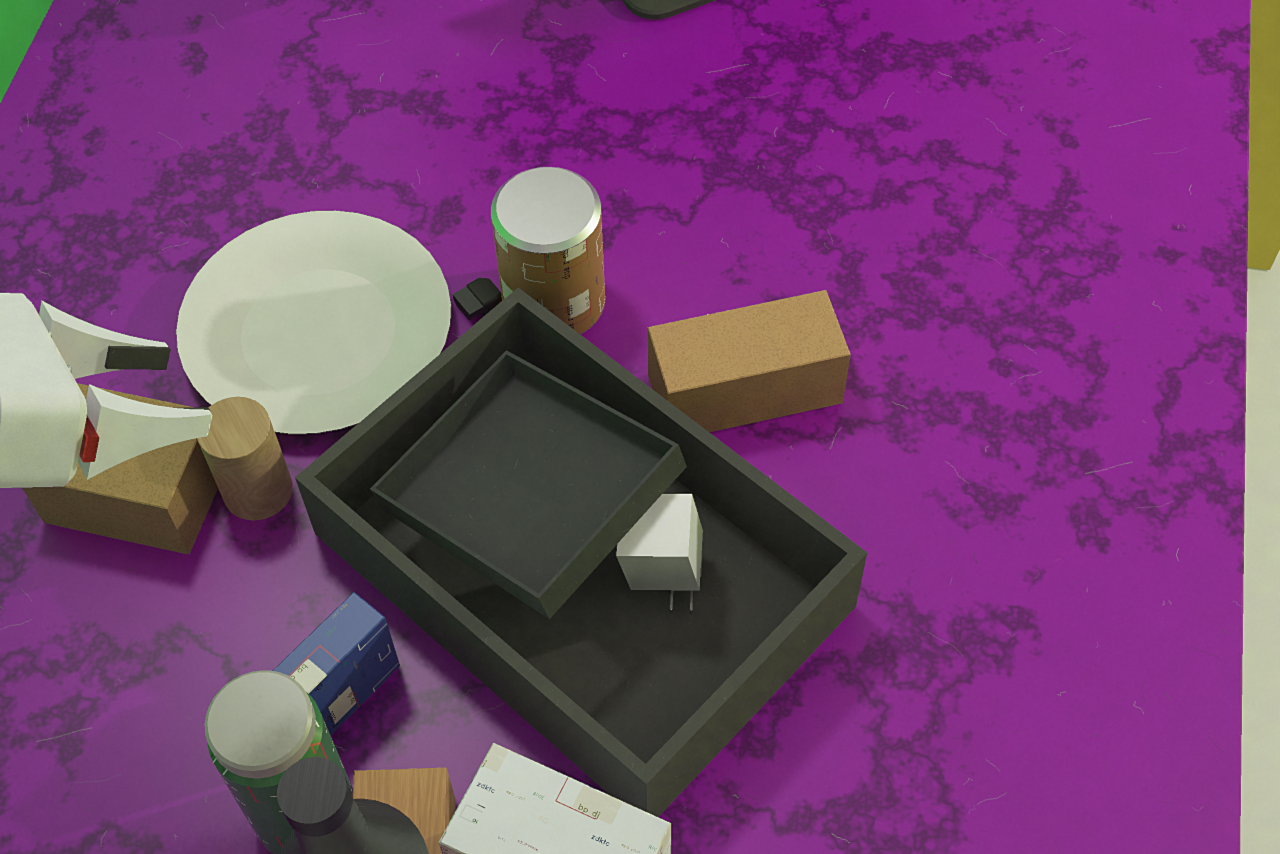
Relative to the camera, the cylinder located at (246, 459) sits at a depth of 110.5 centimetres.
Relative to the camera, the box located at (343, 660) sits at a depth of 103.8 centimetres.
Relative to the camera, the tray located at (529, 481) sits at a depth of 110.5 centimetres.
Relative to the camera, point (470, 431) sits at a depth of 114.3 centimetres.
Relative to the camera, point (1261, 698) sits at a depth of 206.5 centimetres.
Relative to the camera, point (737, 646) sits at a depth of 111.2 centimetres.
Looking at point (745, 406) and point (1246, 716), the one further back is point (1246, 716).
